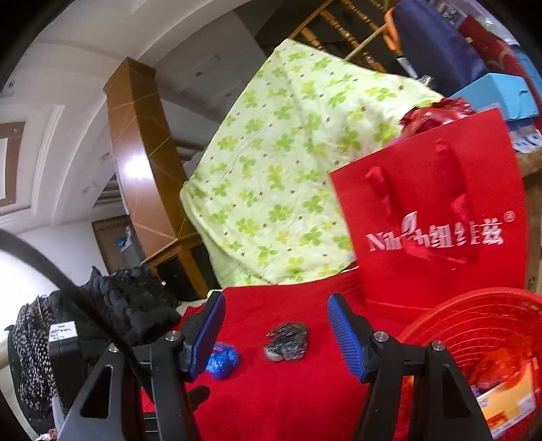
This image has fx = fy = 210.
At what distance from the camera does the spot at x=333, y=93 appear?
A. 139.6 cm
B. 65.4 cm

B

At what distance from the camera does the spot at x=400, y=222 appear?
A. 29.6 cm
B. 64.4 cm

A

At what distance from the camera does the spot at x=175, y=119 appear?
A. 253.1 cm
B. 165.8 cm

A

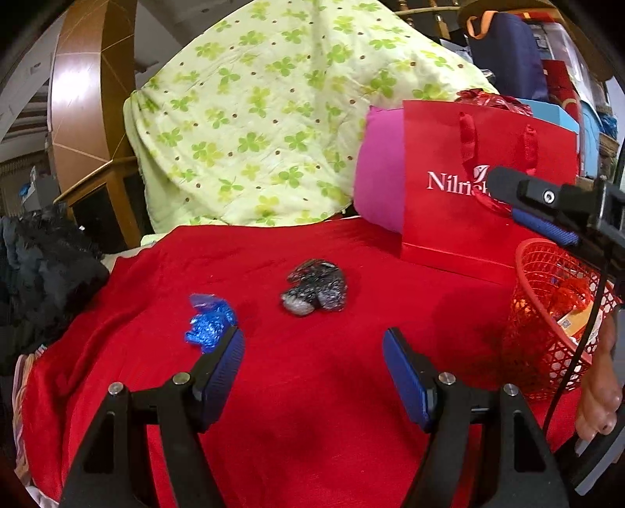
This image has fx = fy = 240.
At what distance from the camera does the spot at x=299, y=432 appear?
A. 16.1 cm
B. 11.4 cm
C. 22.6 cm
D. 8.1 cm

C

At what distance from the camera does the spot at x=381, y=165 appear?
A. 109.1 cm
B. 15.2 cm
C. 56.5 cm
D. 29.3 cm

C

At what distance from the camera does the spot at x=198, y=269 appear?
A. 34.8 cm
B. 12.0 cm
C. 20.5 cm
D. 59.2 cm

D

